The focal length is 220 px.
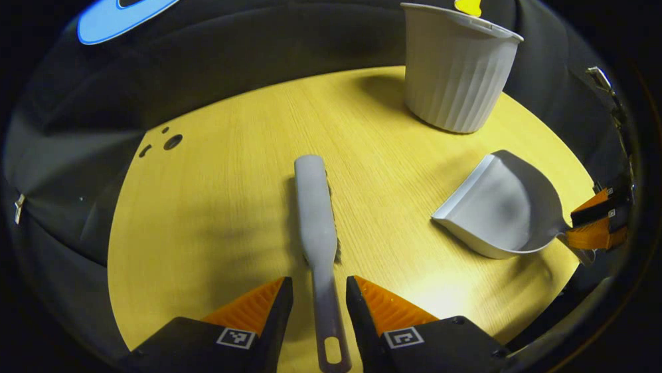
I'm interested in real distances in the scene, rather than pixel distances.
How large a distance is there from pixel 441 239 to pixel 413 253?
4.4cm

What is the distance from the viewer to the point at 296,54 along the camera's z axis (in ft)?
1.206

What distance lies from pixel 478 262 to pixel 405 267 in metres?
0.106

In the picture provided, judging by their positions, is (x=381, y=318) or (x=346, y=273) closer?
(x=381, y=318)

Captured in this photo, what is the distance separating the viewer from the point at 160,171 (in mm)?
314

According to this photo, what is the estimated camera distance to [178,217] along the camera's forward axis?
0.258 meters

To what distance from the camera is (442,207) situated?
0.258 metres

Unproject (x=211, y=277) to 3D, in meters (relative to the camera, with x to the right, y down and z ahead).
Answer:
(-0.146, 0.129, 0.210)

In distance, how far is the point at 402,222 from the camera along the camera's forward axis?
9.89 inches

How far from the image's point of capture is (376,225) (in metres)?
0.250

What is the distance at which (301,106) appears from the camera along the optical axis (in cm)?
40.2

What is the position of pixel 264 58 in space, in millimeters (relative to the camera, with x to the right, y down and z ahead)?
(-133, -302, 349)

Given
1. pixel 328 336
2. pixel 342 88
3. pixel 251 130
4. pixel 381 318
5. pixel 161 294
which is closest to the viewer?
pixel 381 318

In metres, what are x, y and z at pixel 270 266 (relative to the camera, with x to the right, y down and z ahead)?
(-0.069, 0.106, 0.222)

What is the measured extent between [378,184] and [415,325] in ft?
0.742

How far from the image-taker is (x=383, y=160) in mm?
311

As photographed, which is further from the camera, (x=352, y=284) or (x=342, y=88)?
(x=342, y=88)

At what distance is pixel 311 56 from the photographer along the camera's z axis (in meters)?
0.388

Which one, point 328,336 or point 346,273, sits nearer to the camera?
point 328,336

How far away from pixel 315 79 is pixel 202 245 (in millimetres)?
475

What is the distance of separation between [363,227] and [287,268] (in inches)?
4.13

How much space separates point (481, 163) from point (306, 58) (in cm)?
42.4

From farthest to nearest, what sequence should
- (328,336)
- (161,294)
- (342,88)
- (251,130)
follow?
(342,88), (251,130), (161,294), (328,336)
